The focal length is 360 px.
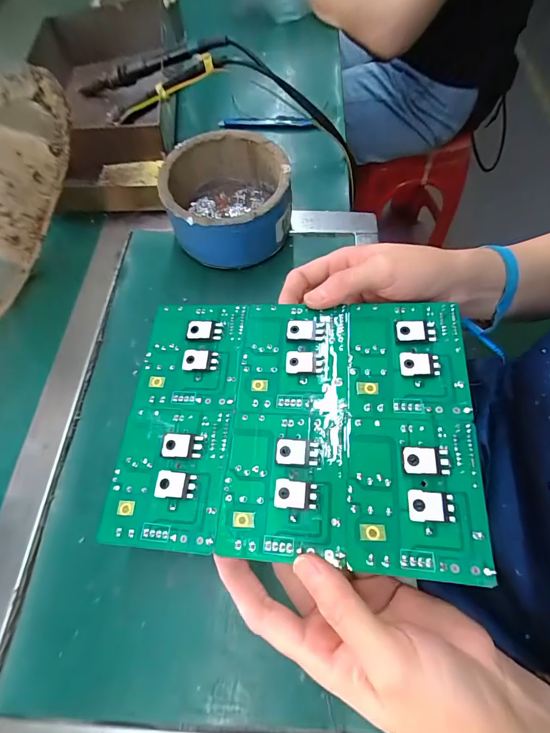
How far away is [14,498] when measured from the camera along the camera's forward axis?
0.271m

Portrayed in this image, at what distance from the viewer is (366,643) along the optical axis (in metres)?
0.160

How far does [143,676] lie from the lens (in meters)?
0.224

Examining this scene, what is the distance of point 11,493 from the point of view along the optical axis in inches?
10.71

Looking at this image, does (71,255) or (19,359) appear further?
(71,255)

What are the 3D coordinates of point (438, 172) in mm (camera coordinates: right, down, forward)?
(454, -539, 1006)

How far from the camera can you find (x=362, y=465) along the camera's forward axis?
0.210 metres

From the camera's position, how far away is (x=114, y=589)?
247 mm

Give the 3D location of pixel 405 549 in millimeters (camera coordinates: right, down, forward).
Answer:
(68, 96, 190)

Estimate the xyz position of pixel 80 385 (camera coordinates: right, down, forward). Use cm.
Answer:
(-16.8, 1.6, 31.3)

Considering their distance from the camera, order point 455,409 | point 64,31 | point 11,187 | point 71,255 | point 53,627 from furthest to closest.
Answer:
1. point 64,31
2. point 71,255
3. point 11,187
4. point 53,627
5. point 455,409

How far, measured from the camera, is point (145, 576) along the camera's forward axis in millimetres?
251

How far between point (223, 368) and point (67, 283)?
229 millimetres

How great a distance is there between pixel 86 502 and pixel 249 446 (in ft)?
0.479

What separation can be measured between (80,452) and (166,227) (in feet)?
0.806

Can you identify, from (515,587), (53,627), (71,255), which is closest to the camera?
(53,627)

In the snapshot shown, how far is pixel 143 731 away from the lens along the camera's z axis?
0.687ft

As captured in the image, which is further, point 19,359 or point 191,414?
point 19,359

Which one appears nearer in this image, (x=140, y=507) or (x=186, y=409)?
(x=140, y=507)

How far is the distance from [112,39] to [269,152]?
1.210ft

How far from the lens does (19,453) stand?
28.4 centimetres

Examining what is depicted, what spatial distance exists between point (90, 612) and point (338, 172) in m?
0.484

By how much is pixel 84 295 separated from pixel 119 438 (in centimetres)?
15.0
